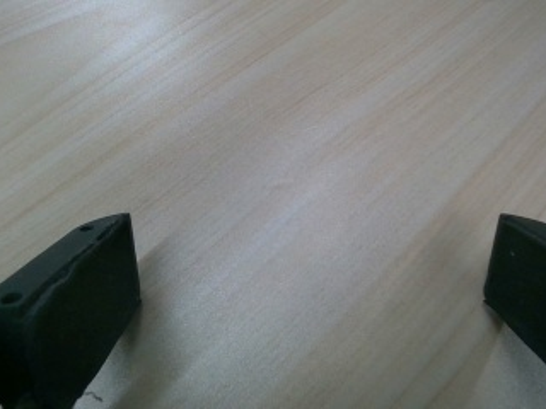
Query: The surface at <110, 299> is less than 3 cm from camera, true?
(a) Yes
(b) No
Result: (b)
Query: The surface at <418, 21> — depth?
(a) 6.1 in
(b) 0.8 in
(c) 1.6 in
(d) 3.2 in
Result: (a)
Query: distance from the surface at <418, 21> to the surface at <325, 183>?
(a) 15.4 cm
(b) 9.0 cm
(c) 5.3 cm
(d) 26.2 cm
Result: (b)
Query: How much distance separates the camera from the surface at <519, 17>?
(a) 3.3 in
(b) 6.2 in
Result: (b)
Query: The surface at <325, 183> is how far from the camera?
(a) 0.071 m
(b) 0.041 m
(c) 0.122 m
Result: (c)
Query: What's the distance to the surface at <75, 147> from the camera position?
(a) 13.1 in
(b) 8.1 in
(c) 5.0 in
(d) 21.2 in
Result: (c)
